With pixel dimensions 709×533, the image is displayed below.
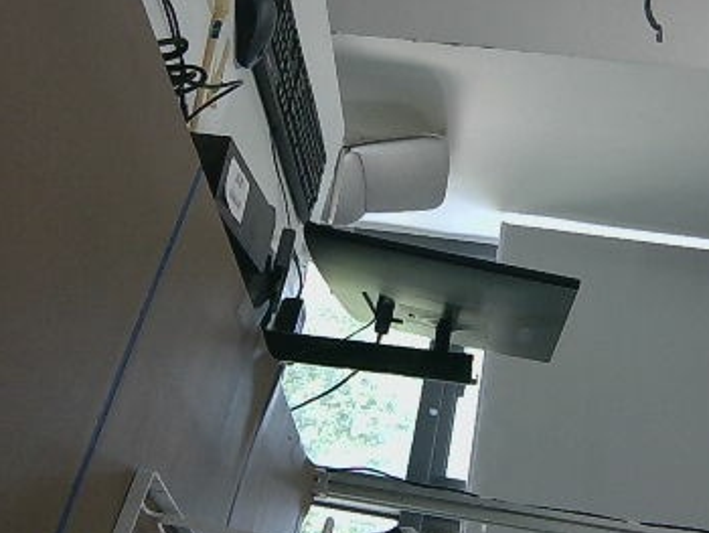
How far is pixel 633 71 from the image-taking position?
2.31 m

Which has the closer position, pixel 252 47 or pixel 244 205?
pixel 244 205

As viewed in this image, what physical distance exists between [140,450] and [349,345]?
544 mm

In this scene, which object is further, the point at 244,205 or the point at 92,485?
the point at 244,205

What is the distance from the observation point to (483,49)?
235.2 cm

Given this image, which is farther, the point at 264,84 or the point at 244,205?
the point at 264,84

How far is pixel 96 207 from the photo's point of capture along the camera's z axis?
0.64 m

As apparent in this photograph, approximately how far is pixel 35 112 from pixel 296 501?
0.95 m

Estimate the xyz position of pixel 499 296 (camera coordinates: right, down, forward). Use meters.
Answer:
(0.172, 0.036, 1.117)

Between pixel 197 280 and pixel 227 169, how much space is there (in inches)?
7.27

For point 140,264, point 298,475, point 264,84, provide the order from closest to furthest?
point 140,264, point 264,84, point 298,475

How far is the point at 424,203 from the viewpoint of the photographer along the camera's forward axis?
280.8 centimetres

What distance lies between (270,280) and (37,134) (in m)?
0.77

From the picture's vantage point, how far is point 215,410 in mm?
958

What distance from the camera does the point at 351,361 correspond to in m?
1.29

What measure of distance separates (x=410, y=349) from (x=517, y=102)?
140.0cm

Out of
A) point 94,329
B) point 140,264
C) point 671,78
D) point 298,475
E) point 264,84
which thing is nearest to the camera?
point 94,329

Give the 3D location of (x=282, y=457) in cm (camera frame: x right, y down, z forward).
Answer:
(-9.5, 25.1, 126.9)

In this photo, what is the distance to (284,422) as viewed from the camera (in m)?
1.25

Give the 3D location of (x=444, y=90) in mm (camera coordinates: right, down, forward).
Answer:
(245, -479, 2531)

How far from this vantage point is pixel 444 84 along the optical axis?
2505mm

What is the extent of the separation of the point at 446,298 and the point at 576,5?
4.759 ft

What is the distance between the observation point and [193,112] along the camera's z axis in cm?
100.5
